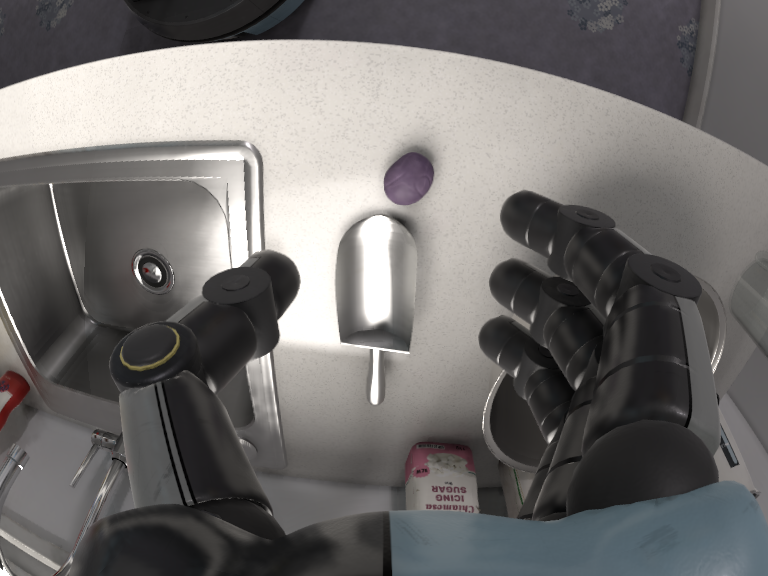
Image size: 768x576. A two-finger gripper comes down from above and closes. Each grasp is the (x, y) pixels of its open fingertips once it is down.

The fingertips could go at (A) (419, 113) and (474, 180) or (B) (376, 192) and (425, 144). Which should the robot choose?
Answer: B

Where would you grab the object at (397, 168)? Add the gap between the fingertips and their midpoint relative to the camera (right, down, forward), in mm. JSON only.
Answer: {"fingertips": [[370, 183], [445, 171]], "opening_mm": 65, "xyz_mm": [20, -95, 317]}

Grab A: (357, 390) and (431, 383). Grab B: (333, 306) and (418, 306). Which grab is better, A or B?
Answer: B

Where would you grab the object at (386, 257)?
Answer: [[331, 312], [419, 315]]

